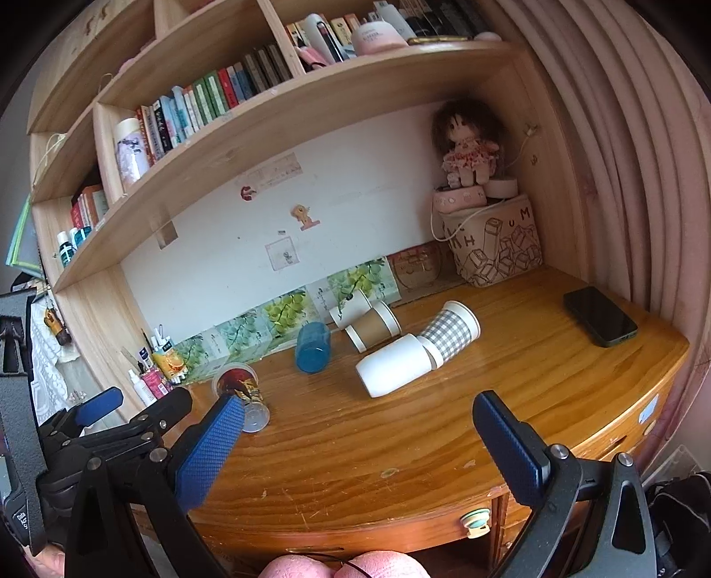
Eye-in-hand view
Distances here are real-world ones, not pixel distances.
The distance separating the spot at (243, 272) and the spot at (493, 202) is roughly 0.630 meters.
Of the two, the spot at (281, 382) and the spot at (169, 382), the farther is the spot at (169, 382).
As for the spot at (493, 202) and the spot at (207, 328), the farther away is the spot at (207, 328).
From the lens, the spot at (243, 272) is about 0.669 meters away.
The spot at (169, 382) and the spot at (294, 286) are 0.505 meters apart.
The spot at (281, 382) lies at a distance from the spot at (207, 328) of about 0.386 meters.
